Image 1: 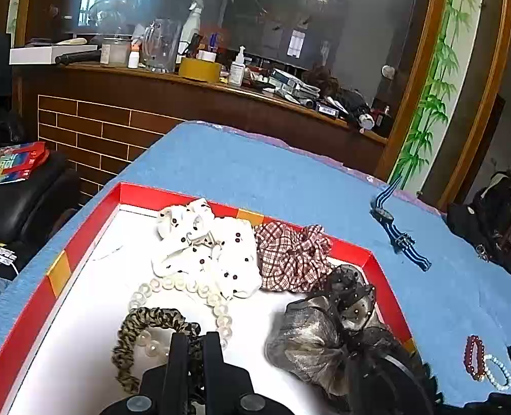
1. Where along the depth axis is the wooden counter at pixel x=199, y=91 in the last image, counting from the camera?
75.2 centimeters
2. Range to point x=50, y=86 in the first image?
79.0 centimeters
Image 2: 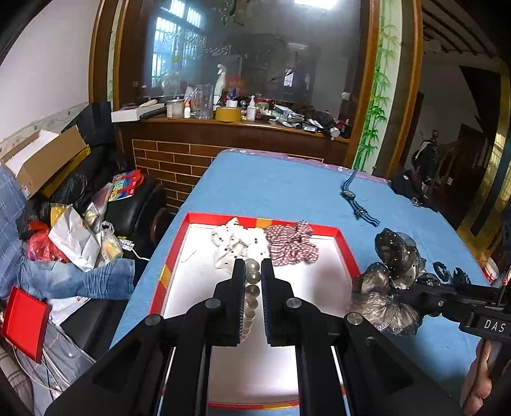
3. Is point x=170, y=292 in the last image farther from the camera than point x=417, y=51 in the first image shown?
No
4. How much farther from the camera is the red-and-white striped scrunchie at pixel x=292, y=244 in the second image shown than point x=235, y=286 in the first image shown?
6.0 centimeters
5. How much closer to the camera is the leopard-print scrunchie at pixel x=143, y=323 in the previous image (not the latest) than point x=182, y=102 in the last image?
58.8 centimeters
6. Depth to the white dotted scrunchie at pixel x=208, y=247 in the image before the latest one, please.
22.1 centimeters
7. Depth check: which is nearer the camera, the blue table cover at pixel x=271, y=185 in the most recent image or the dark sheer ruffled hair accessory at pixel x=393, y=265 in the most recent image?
The dark sheer ruffled hair accessory
